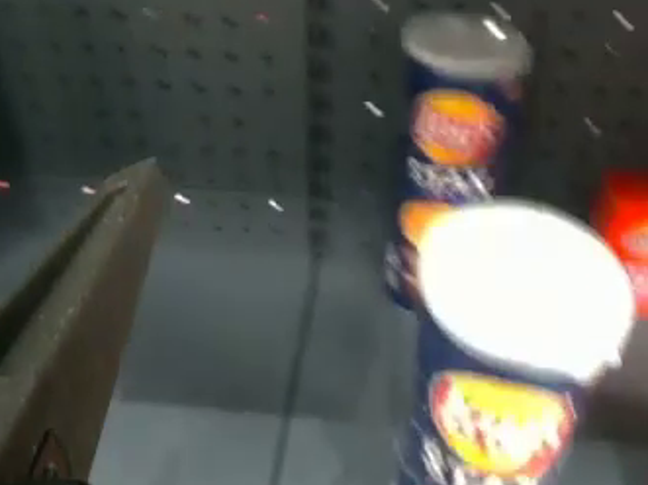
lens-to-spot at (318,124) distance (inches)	17
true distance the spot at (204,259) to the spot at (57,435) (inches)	17
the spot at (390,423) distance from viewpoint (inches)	16
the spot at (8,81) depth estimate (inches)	17
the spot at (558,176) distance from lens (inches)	17
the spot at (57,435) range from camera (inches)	3
